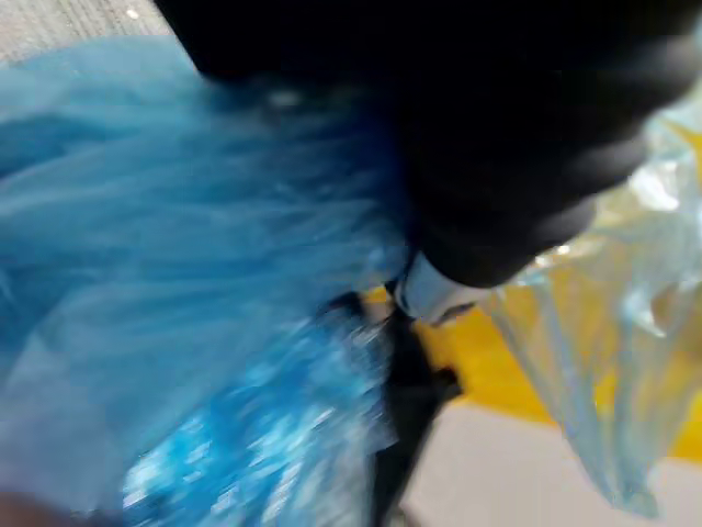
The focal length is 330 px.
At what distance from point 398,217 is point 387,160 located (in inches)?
0.65

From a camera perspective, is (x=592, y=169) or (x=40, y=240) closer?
(x=592, y=169)

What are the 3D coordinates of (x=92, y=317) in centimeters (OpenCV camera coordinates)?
(-7.1, 1.2, 8.7)

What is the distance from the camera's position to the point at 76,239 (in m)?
0.085

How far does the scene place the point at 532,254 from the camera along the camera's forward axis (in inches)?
2.92

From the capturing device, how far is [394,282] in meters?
0.108

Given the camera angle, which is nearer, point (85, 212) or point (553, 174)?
point (553, 174)

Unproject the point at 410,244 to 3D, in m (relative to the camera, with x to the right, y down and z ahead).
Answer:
(0.014, -0.008, 0.096)

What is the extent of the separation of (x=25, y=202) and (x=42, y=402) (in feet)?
0.164

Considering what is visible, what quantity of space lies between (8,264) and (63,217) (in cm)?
1.8

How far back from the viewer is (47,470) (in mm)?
80

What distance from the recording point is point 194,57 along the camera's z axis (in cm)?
6.7

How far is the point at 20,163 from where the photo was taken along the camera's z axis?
0.282 feet

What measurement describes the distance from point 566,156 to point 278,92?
58 mm

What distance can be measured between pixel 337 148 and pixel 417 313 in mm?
59

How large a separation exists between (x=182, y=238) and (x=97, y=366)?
0.134 ft

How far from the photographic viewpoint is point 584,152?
50mm

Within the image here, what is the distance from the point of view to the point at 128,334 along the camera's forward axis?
9.0 centimetres

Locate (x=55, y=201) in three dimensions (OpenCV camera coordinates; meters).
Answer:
(-0.078, -0.018, 0.083)

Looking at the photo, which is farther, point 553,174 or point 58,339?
point 58,339

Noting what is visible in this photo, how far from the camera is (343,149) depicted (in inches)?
3.13
